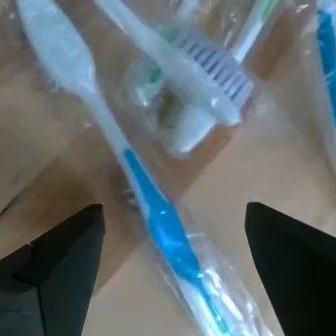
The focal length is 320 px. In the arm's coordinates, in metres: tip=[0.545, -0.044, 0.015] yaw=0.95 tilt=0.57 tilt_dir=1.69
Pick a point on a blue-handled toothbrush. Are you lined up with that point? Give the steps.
Blue-handled toothbrush: at (158, 214)
Where the gripper would land: (181, 213)
Gap right in the picture ~ -0.009 m
Gap up in the picture ~ 0.001 m
Picture right, in the arm's axes = (cos(yaw), sin(yaw)) = (cos(0.95), sin(0.95)) = (0.582, 0.813)
Picture up, in the arm's axes = (-sin(yaw), cos(yaw)) = (-0.813, 0.582)
Move = gap right * picture right + gap up * picture up = -0.009 * (0.582, 0.813) + 0.001 * (-0.813, 0.582) = (-0.006, -0.007) m
Target = tip + move = (0.545, -0.044) + (-0.006, -0.007) = (0.539, -0.051) m
Distance to move = sqrt((-0.006)**2 + (-0.007)**2) = 0.009 m
Lined up (within 0.02 m)? 0.009 < 0.02, so yes
